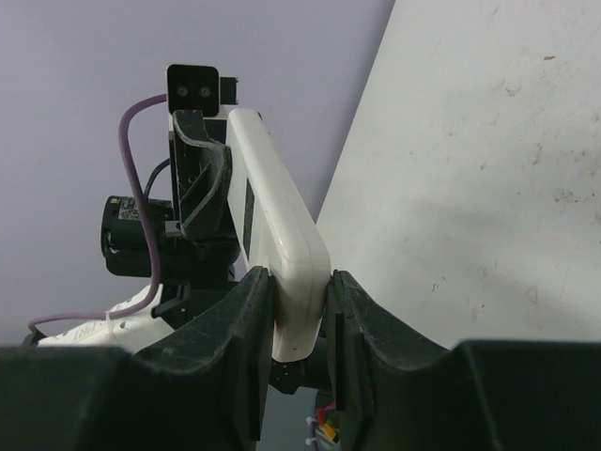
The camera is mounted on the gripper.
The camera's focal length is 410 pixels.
### Estimate the camera's range to pixel <478, 46>. Say it as you would aloud.
Forty-six centimetres.

### Which is at less depth: pixel <449, 159> or pixel <390, 67>?
Pixel <449, 159>.

### Find the real distance, not the image one, between pixel <478, 46> and pixel <178, 345>. Say it as you would aloud.
Fifty centimetres.

### What's the camera depth reading for pixel <429, 249>? Say it as you would aloud.
Forty-four centimetres.

### Relative to the camera, is pixel <178, 345> farther off than pixel <274, 283>? True or false?
False.

### How far from the camera would you say pixel <278, 239> is? Say it as you would aloud.
Fourteen centimetres.

### How far does pixel <429, 249> sit from pixel <274, 283>? Say it as you would aloud.
Thirty-four centimetres.

